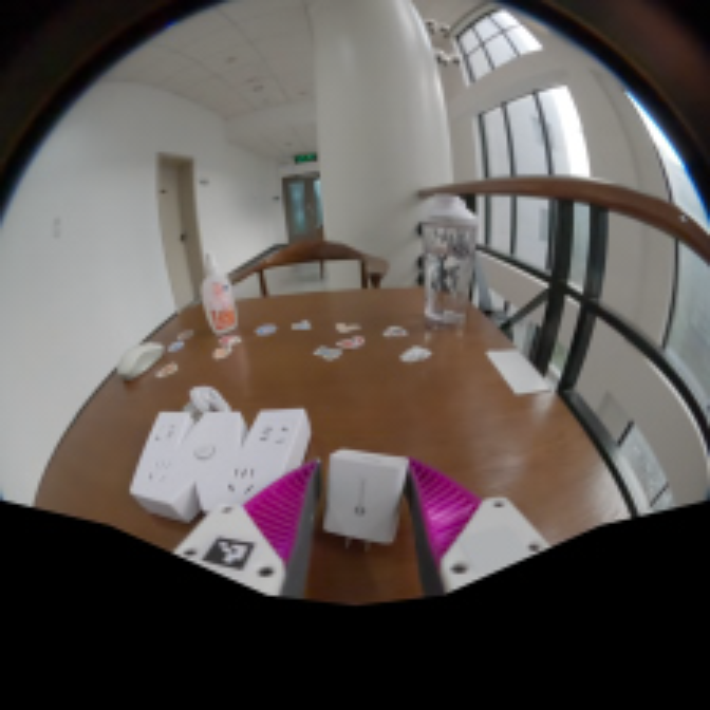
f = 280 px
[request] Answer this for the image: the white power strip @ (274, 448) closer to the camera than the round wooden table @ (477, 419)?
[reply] yes
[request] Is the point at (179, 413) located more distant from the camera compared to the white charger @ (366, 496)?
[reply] yes
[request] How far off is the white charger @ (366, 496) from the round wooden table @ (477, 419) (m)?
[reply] around 0.163 metres
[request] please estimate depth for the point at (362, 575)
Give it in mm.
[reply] around 134 millimetres
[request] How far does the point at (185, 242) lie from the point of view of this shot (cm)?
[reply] around 303.1 centimetres
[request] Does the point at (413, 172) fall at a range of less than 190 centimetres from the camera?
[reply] yes
